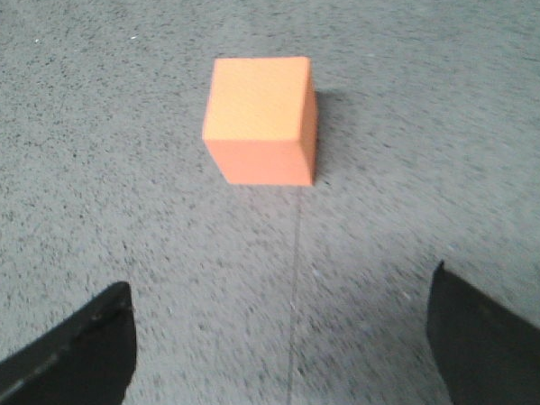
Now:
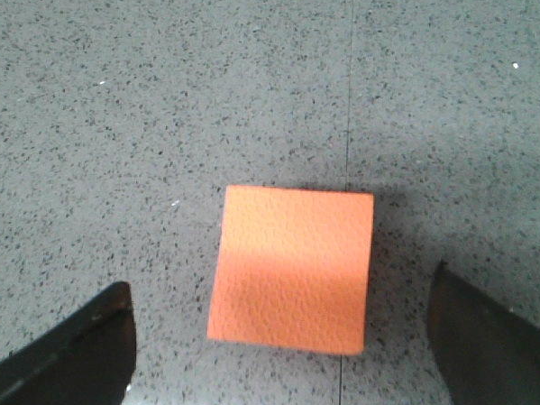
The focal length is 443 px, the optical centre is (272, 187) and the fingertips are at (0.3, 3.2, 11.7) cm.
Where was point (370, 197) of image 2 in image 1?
[307, 59]
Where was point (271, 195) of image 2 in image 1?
[243, 64]
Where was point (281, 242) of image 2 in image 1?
[247, 101]
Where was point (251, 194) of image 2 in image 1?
[230, 65]
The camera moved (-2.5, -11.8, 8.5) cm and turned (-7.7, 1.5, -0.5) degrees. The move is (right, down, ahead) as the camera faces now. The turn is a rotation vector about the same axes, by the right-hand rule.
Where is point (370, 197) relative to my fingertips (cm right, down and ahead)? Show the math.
In image 1: (307, 59)
Lens distortion: small
Corrected for the turn = (307, 59) rotated by (7.7, -1.5, 0.5) degrees = (298, -8)
Parallax in y = -8 − 197 = -205 px
Pixels from centre = -8 − 187 = -195 px
Depth = (focal length × move down − pixels from centre × move ahead) ÷ parallax = (443 × (-11.8) − (-195) × 8.5) ÷ (-205) = (-5227.4 − (-1657.5)) ÷ (-205) = -3569.9 ÷ (-205) = 17.4 cm
Right of the camera = (x − centre x) × depth ÷ focal length = (370 − 272) × 17.4 ÷ 443 = 3.8 cm
Down from the camera = (y − centre y) × depth ÷ focal length = (197 − 187) × 17.4 ÷ 443 = 0.4 cm
From the fingertips = (right, down, depth) − fingertips = (3.8, 0.4, 17.4) − (0.3, 3.2, 11.7) = (3.5, -2.8, 5.7) cm
Between the fingers? no
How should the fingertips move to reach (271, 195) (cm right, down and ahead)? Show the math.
In image 1: (243, 64)
Lens distortion: small
Corrected for the turn = (243, 64) rotated by (7.7, -1.5, 0.5) degrees = (231, -4)
Parallax in y = -4 − 195 = -199 px
Pixels from centre = -4 − 187 = -191 px
Depth = (focal length × move down − pixels from centre × move ahead) ÷ parallax = (443 × (-11.8) − (-191) × 8.5) ÷ (-199) = (-5227.4 − (-1623.5)) ÷ (-199) = -3603.9 ÷ (-199) = 18.1 cm
Right of the camera = (x − centre x) × depth ÷ focal length = (271 − 272) × 18.1 ÷ 443 = 0.0 cm
Down from the camera = (y − centre y) × depth ÷ focal length = (195 − 187) × 18.1 ÷ 443 = 0.3 cm
From the fingertips = (right, down, depth) − fingertips = (0.0, 0.3, 18.1) − (0.3, 3.2, 11.7) = (-0.3, -2.9, 6.4) cm
Between the fingers? no
